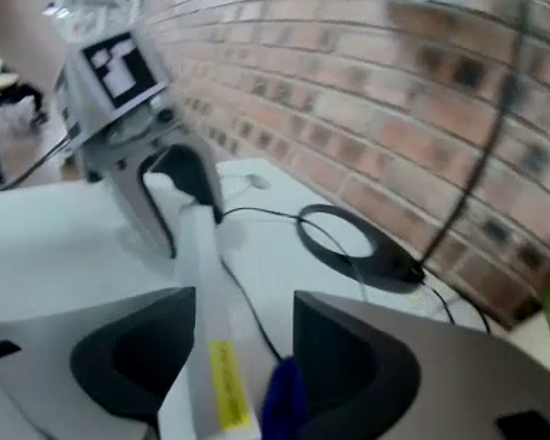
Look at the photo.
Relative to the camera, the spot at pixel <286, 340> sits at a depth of 186 millimeters.
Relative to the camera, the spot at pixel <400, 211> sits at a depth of 336 millimeters.
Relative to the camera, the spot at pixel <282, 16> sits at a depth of 346 millimeters.
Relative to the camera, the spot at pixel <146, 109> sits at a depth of 141 millimeters.
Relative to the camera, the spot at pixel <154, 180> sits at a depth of 306 millimeters.
